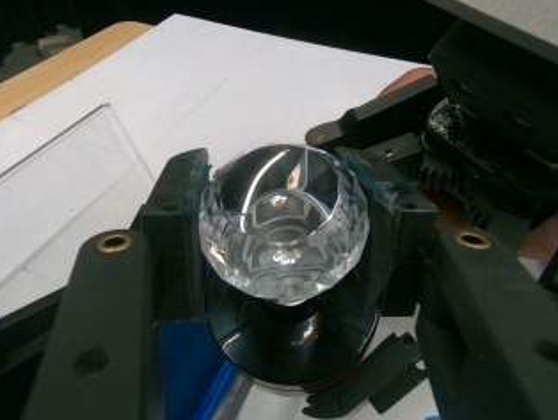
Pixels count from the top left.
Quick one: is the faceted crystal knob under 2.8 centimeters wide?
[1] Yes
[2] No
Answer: 2
